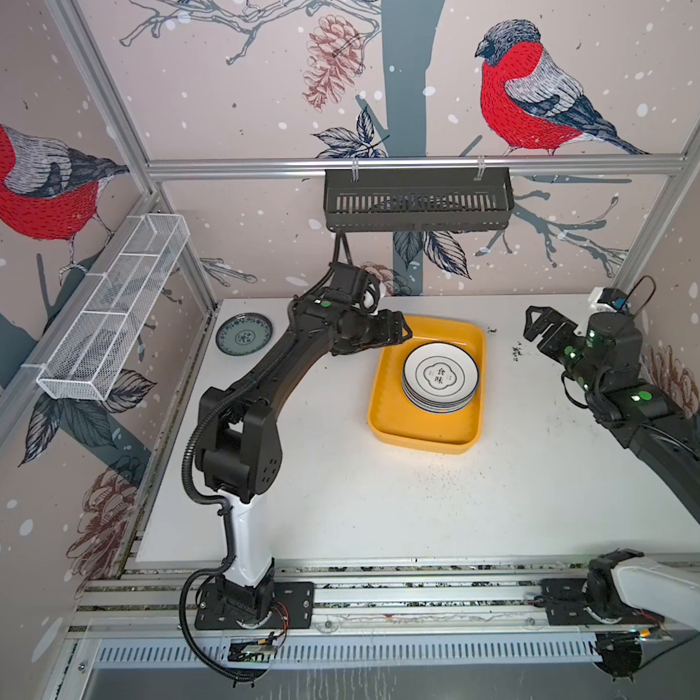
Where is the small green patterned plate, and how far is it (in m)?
(245, 333), 1.151 m
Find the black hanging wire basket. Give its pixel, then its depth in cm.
(357, 199), 95.2 cm
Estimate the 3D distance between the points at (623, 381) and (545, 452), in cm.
41.0
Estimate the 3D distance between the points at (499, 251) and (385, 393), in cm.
50.2
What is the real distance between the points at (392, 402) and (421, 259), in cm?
41.5
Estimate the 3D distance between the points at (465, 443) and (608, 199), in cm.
69.1
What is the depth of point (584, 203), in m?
1.04
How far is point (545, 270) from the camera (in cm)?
121.3
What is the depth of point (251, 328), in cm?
116.5
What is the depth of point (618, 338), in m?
0.55
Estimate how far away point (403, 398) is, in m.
1.00
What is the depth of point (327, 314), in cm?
66.1
